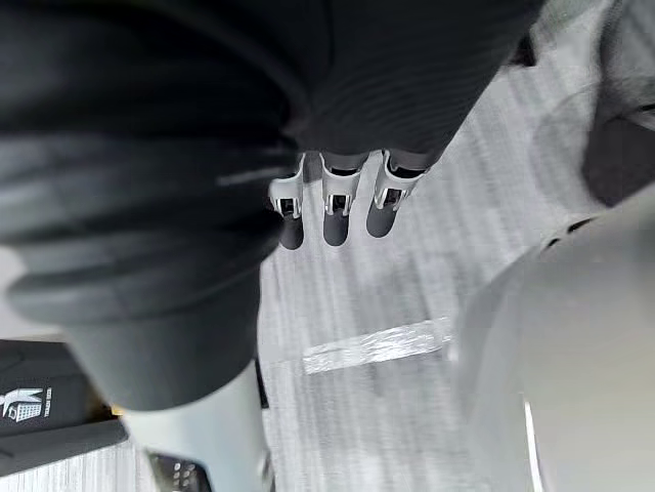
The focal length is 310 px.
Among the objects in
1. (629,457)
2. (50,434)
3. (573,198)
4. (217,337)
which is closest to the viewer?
(217,337)

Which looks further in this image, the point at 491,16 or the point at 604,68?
the point at 604,68

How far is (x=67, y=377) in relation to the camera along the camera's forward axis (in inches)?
31.26

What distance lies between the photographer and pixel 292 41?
0.150 feet

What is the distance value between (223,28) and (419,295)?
1.893 ft

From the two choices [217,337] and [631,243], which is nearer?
[217,337]

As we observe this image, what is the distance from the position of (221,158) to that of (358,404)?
0.632 meters

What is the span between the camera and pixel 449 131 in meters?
0.088

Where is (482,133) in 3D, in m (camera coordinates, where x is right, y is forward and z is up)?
(0.300, 0.559, 0.229)

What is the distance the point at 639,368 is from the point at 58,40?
0.209 metres

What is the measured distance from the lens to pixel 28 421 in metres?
0.700

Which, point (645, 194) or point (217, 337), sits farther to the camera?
point (645, 194)

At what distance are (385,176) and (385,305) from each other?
0.496 m

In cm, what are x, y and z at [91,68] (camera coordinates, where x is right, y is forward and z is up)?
(-2.7, 3.6, 2.2)

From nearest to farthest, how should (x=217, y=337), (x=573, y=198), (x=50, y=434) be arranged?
1. (x=217, y=337)
2. (x=573, y=198)
3. (x=50, y=434)

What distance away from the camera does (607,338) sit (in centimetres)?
14.3

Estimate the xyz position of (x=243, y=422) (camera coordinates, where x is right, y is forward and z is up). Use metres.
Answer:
(-0.017, 0.072, -0.038)

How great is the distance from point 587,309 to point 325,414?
574 mm

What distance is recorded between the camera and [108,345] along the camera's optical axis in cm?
5.4

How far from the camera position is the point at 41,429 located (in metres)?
0.722

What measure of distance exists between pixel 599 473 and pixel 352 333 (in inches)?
19.67

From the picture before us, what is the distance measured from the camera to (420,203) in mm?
598

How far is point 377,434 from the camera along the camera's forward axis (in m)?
0.572
